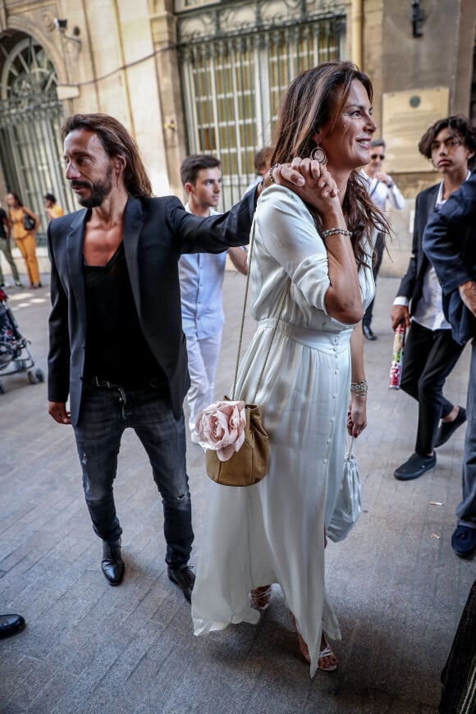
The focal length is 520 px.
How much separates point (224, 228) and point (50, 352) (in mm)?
1020

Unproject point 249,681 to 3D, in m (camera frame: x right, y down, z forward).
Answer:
(0.05, 1.26, 2.00)

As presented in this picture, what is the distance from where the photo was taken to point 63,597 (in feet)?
8.24

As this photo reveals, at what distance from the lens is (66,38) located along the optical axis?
10367mm

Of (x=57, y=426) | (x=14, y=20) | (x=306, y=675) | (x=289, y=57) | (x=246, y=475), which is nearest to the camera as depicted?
(x=246, y=475)

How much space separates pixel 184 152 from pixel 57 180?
3759mm

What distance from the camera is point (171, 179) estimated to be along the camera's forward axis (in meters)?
10.4

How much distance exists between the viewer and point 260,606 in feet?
7.68

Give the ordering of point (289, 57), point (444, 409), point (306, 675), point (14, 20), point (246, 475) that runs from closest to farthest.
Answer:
point (246, 475) → point (306, 675) → point (444, 409) → point (289, 57) → point (14, 20)

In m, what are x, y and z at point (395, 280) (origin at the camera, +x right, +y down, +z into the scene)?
(2.59, -1.26, 8.50)

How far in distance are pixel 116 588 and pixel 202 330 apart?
181cm

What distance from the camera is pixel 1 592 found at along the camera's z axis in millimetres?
2576

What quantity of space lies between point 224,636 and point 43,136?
12.5 metres

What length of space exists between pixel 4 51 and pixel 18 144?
2.03 meters

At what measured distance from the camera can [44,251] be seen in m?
12.8

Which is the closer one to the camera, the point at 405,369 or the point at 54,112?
the point at 405,369

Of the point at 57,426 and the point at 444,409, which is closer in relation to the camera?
the point at 444,409

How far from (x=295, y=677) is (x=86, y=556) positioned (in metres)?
1.31

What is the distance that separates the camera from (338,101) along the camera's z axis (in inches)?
61.1

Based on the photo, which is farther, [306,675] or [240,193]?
[240,193]

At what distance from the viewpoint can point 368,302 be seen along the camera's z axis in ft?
5.93

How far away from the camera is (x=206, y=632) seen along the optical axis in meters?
2.13

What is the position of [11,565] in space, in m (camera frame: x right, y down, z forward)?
(-1.21, 1.12, 2.77)
